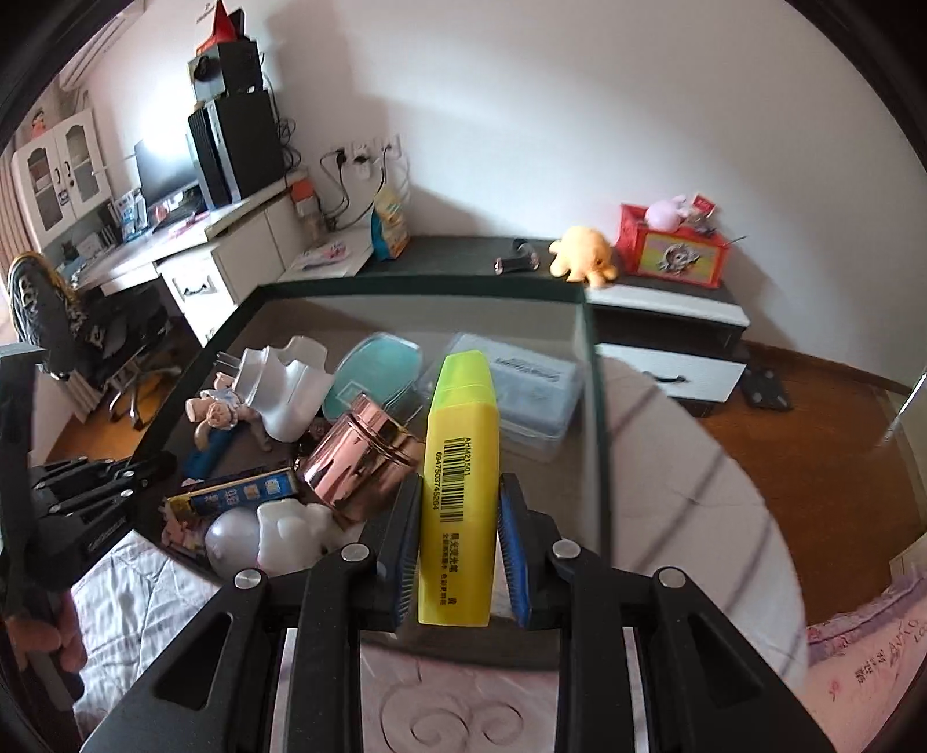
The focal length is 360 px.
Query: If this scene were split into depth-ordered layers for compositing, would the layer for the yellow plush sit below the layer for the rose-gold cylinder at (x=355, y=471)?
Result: yes
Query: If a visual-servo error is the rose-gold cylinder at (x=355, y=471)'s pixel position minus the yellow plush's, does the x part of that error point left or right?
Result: left
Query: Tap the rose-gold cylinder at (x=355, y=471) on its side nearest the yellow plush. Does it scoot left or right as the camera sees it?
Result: left
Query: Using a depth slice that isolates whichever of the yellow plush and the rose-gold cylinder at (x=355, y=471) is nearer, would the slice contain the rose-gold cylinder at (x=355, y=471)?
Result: yes
